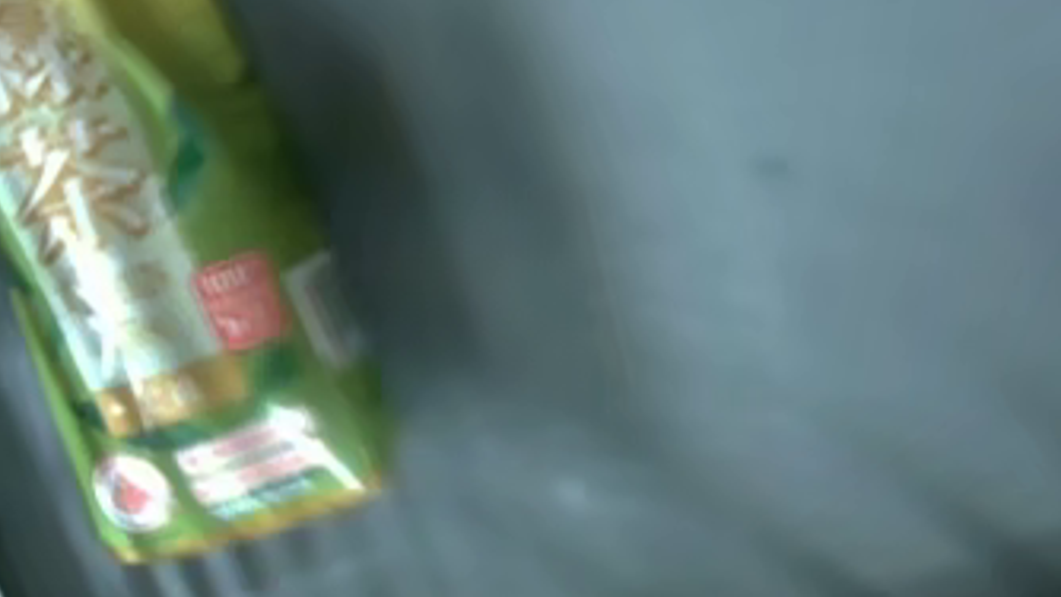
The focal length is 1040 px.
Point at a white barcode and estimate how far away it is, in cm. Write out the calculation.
Pixel: (312, 281)
Edge pixels: (305, 262), (344, 363)
Size in the image = sqrt((344 - 305)**2 + (363 - 262)**2) = 108 px
Actual size ~ 2.0 cm
Distance from the camera = focal length * actual size / size in the image = 1040 * 2.0 / 108 = 19.3 cm
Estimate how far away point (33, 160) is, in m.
0.164
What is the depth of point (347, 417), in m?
0.187
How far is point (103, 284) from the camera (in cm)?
16.8
